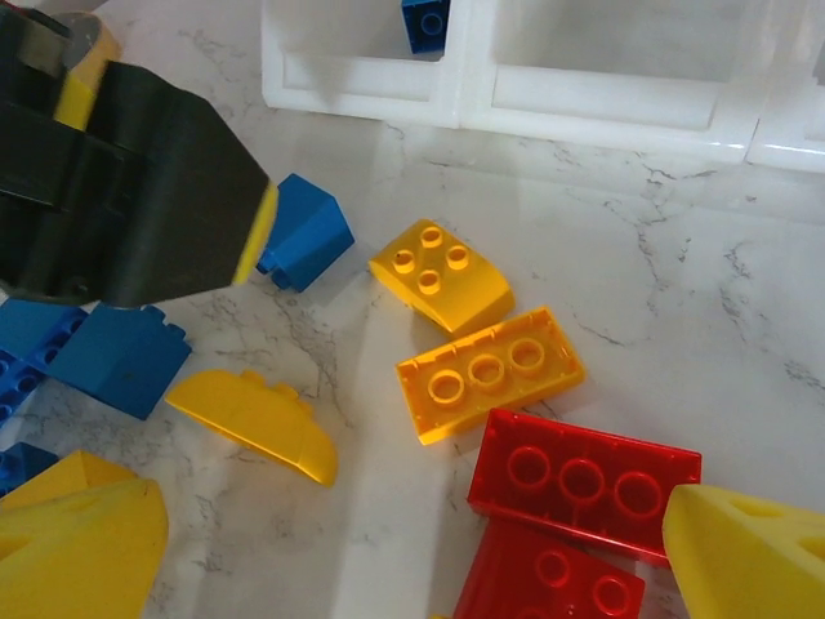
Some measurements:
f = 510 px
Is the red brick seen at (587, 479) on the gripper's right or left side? It's right for the red brick seen at (587, 479).
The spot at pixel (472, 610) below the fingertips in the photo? Yes.
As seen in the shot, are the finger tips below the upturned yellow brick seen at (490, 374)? Yes.
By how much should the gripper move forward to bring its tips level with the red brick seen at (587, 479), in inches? Looks like 2.0 in.
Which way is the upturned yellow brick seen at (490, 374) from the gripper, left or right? Confirmed: right.
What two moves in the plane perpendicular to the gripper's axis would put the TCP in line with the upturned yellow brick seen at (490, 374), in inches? In gripper coordinates, pointing the fingers straight at the upturned yellow brick seen at (490, 374) calls for a shift of 1.1 in right and 1.1 in down.
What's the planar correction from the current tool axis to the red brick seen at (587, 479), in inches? The alignment correction needed for the red brick seen at (587, 479) in the gripper's own frame is 2.1 in right and 1.5 in down.
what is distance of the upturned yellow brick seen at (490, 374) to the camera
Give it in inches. The camera is 7.5 in from the upturned yellow brick seen at (490, 374).
